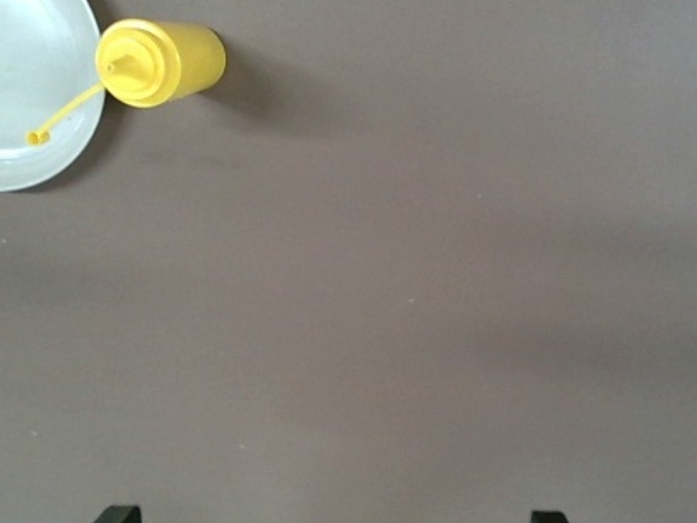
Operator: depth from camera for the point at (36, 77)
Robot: 518 millimetres.
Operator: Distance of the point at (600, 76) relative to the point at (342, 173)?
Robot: 213 millimetres.
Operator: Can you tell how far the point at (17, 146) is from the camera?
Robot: 535 millimetres.
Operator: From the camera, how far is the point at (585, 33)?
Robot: 492 millimetres.
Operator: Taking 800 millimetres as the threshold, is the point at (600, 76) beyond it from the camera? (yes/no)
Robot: No.
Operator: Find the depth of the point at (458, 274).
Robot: 557 millimetres.
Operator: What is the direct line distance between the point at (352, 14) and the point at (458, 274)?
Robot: 222 millimetres.
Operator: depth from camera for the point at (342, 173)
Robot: 534 millimetres.
